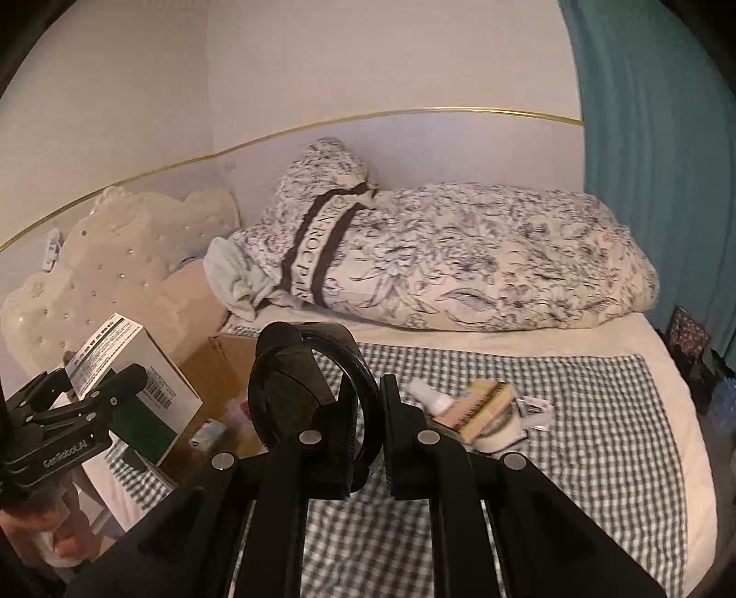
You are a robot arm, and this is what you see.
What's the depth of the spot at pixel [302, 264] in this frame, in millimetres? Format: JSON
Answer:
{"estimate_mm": 672}
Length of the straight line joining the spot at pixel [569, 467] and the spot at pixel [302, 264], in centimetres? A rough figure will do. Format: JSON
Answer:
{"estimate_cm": 69}
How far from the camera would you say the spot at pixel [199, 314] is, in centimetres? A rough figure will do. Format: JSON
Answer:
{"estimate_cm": 70}
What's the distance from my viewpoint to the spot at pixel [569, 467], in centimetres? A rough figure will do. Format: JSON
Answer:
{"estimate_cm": 30}
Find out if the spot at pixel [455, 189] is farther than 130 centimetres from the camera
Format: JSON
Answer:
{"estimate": false}
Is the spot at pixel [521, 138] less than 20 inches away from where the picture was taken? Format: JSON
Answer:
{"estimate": false}
